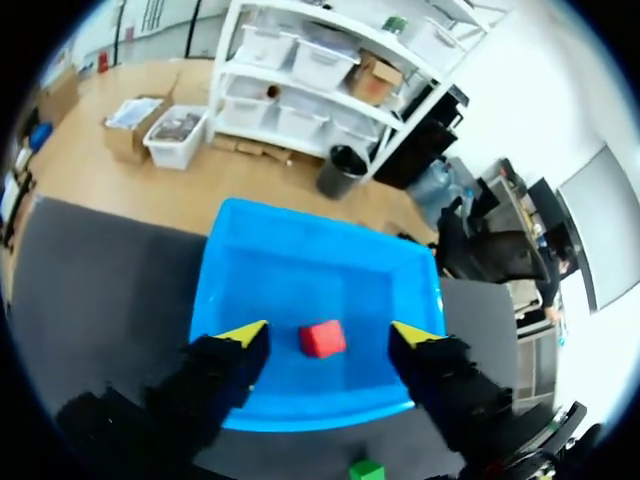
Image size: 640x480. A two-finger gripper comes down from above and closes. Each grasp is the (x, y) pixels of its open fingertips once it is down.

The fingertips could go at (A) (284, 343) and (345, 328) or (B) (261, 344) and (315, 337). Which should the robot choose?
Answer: A

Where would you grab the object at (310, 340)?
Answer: [[291, 321], [340, 354]]

